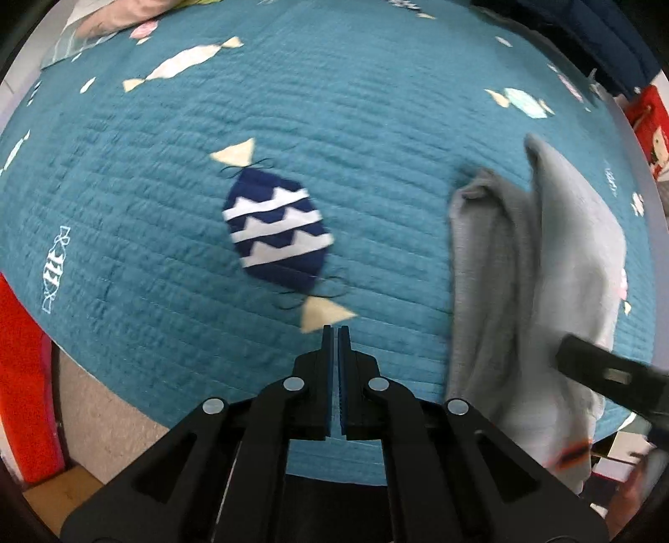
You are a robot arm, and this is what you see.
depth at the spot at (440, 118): 7.3 inches
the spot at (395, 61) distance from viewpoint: 7.7 inches
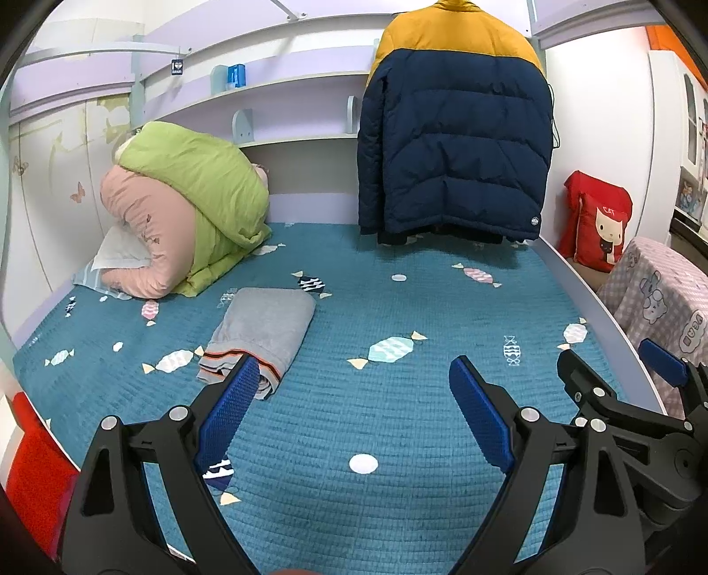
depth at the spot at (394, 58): 21.1 inches
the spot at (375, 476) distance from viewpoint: 13.6 inches
